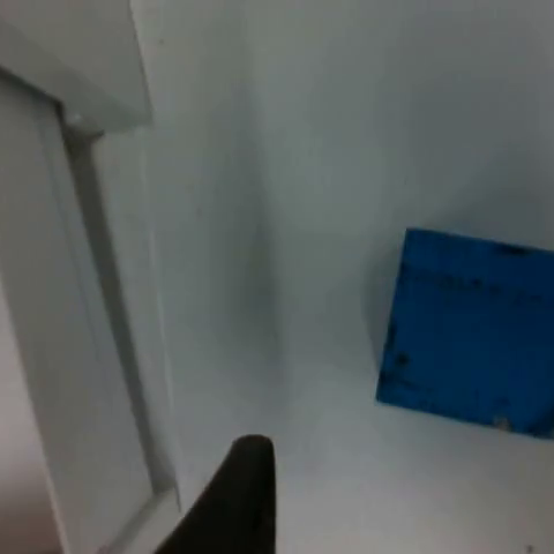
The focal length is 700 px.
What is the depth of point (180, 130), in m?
0.27
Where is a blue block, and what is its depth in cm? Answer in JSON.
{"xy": [481, 334], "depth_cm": 19.5}
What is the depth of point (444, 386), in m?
0.20
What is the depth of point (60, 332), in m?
0.21
